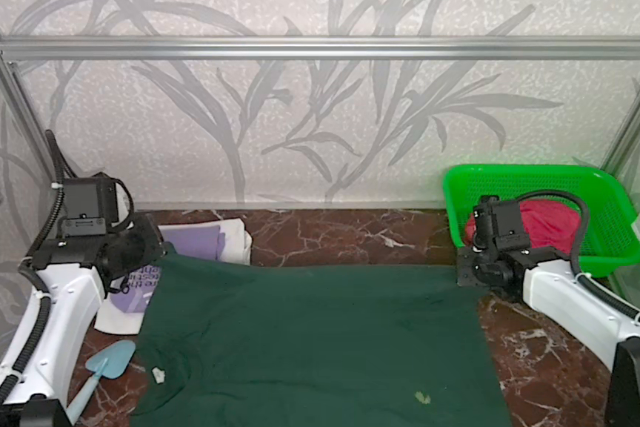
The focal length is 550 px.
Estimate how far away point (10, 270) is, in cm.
105.3
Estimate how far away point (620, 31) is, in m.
0.977
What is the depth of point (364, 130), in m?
1.145
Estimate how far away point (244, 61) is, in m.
1.017
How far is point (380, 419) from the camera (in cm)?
91.1
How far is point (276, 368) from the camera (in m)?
0.974
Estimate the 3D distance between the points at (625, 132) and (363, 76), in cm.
55.4
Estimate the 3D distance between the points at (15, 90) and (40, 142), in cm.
11.8
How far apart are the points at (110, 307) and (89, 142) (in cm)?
36.5
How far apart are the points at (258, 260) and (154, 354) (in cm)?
29.0
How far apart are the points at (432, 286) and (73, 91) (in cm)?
78.8
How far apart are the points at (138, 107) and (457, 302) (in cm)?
73.3
